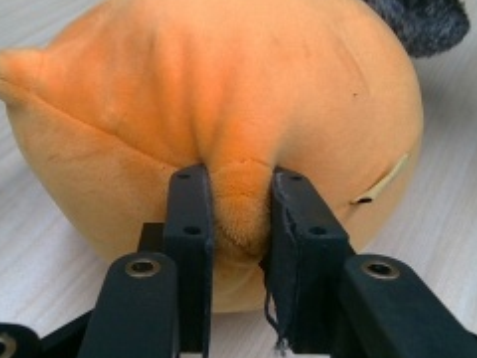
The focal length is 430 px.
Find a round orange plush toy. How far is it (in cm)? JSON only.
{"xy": [215, 92], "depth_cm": 10.3}
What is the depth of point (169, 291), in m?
0.07
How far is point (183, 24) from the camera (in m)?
0.11
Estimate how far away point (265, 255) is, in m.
0.10
